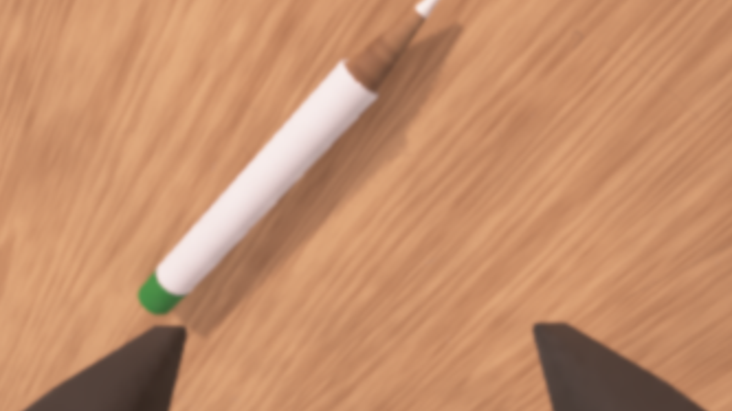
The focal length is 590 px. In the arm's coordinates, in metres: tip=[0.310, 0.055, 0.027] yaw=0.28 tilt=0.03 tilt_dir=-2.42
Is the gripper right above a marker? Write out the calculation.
Marker: pixel (282, 161)
Spot straight below the gripper: (364, 163)
Offset right in the picture ~ -0.023 m
Offset up in the picture ~ 0.008 m
Picture right, in the arm's axes = (cos(yaw), sin(yaw)) = (cos(0.28), sin(0.28)) = (0.961, 0.276)
Picture up, in the arm's axes = (-sin(yaw), cos(yaw)) = (-0.276, 0.961)
Move = offset right * picture right + offset up * picture up = -0.023 * (0.961, 0.276) + 0.008 * (-0.276, 0.961) = (-0.024, 0.001) m
Goal = tip + move = (0.310, 0.055) + (-0.024, 0.001) = (0.286, 0.056) m
Distance to move = sqrt((-0.024)**2 + 0.001**2) = 0.024 m
Lined up (within 0.02 m)? 0.024 >= 0.02, so no
